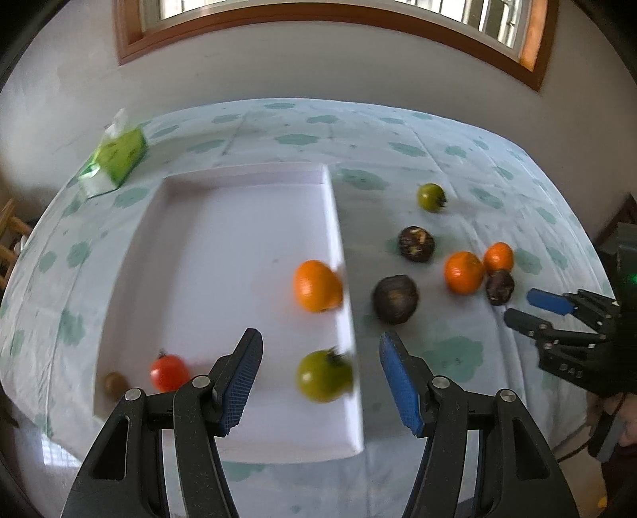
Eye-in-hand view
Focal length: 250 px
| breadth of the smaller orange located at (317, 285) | 3.5 centimetres |
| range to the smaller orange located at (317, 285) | 17.6 centimetres |
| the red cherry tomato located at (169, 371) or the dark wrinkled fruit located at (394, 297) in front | the red cherry tomato |
